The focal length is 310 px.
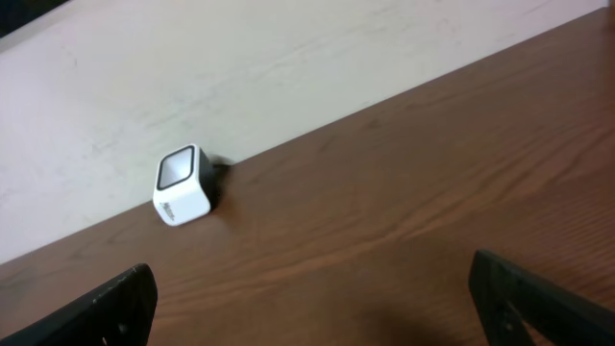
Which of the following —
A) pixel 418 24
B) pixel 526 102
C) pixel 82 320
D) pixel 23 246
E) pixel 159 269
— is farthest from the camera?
pixel 23 246

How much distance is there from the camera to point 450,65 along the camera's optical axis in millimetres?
559

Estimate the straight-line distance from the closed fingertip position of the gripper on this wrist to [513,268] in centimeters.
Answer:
5.6

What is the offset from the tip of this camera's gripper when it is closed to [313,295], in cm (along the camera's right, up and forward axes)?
(0.9, -8.4, 20.3)

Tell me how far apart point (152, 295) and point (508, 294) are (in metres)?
0.100

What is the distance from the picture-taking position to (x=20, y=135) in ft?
1.944

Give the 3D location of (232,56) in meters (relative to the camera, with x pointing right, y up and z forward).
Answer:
(-0.125, 0.198, 0.533)

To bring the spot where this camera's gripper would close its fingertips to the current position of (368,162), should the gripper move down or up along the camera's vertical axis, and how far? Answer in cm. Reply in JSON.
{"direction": "up", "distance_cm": 4.7}

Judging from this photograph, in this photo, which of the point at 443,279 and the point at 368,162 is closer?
the point at 443,279

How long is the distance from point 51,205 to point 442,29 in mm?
866

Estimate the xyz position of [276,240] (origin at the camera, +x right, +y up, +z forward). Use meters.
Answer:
(-0.035, -0.086, 0.388)

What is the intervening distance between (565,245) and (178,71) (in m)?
0.569

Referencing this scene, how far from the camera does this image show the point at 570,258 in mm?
227

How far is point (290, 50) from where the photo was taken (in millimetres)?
533

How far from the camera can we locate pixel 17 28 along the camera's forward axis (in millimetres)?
503

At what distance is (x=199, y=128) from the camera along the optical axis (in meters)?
0.599

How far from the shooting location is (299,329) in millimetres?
276

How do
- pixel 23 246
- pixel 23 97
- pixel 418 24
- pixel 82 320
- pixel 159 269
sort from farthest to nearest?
pixel 23 246 → pixel 23 97 → pixel 418 24 → pixel 159 269 → pixel 82 320

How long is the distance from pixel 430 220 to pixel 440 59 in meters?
0.366

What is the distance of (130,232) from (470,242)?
568 millimetres

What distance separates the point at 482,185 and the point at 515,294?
0.279 m

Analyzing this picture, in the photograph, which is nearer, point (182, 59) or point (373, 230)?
point (373, 230)

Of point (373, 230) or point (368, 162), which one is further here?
point (368, 162)

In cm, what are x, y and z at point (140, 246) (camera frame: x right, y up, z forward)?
(-27.5, -12.5, 52.0)

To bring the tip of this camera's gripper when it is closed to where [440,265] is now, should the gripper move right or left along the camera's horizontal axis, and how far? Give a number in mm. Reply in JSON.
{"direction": "right", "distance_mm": 117}

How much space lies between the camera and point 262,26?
512mm

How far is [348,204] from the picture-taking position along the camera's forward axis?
1.260ft
